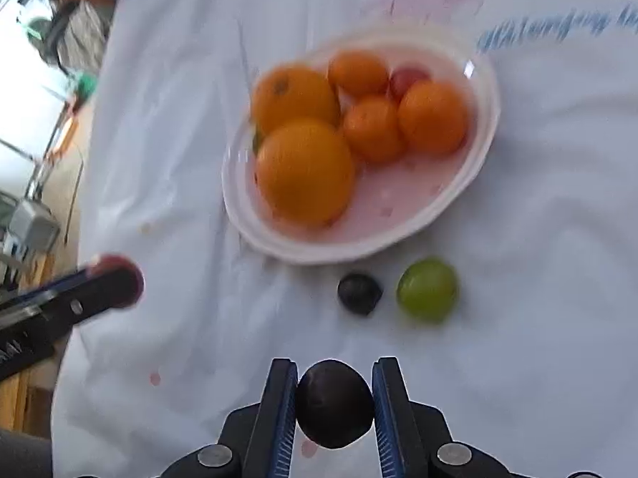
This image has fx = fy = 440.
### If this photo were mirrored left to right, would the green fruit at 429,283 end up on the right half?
No

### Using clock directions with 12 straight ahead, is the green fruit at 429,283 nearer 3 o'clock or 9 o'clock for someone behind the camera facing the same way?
3 o'clock

